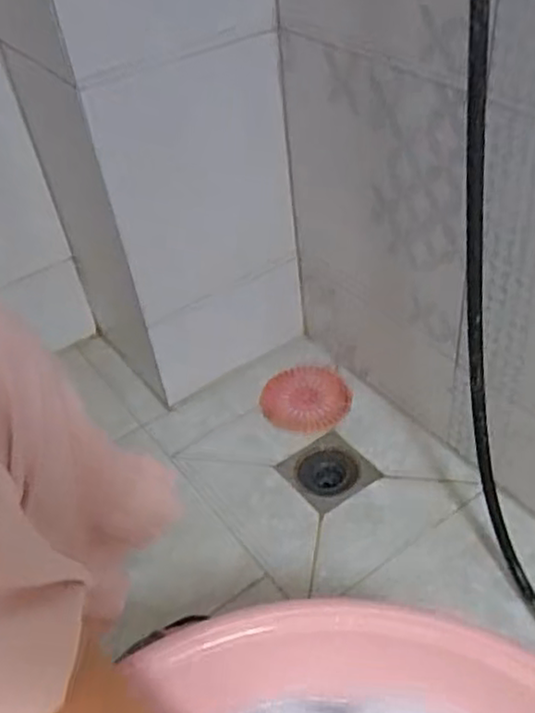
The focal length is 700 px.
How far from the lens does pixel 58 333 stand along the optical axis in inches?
46.92

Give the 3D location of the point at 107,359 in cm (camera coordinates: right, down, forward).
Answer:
(-25.8, 0.7, 115.5)

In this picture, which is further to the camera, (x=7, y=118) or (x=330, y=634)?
(x=7, y=118)

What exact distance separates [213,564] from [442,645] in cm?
41.6

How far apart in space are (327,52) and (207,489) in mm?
542

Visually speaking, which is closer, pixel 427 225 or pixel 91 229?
pixel 427 225

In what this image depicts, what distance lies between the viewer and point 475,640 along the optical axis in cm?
45.1

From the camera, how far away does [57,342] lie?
3.915 ft

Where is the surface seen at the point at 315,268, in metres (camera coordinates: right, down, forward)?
(0.071, -0.127, 1.030)

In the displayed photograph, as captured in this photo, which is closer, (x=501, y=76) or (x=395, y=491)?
(x=501, y=76)

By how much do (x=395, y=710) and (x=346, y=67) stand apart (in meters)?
0.654

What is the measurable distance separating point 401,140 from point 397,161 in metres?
0.030

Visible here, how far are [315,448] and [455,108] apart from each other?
0.480 meters

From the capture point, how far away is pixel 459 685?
0.462 meters

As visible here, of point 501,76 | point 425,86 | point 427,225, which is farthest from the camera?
point 427,225

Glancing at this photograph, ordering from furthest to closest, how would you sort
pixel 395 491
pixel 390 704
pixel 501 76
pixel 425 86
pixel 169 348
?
pixel 169 348
pixel 395 491
pixel 425 86
pixel 501 76
pixel 390 704

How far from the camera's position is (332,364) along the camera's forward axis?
1.072 metres

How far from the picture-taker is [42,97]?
3.026ft

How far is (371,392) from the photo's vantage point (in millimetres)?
1030

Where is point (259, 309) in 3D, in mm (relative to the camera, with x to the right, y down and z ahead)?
(-11, -66, 1030)

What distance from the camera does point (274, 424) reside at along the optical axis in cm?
100.0

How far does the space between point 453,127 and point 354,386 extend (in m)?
0.452

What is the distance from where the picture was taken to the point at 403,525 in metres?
0.845
